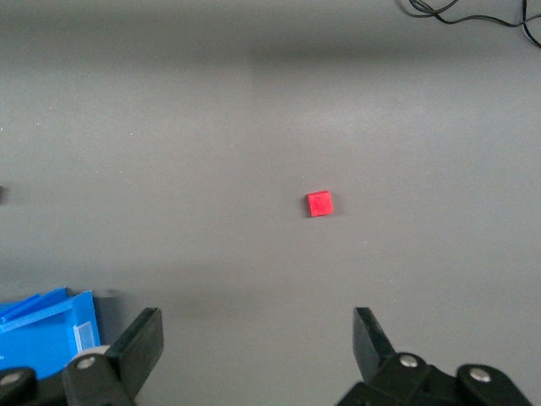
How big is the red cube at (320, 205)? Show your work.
True span: about 4.3 cm
Opposite edges: (318, 191), (322, 215)
Apparent span = sqrt((322 - 318)^2 + (215 - 191)^2) = 24 px
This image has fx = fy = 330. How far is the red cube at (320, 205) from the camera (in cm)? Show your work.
Depth = focal length * true span / apparent span = 330 * 4.3 / 24 = 59.1 cm
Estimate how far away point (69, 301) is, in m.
0.547
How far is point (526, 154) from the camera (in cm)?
56.5
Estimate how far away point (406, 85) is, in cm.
55.6
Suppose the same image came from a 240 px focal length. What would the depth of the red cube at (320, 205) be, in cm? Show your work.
Depth = focal length * true span / apparent span = 240 * 4.3 / 24 = 43.0 cm
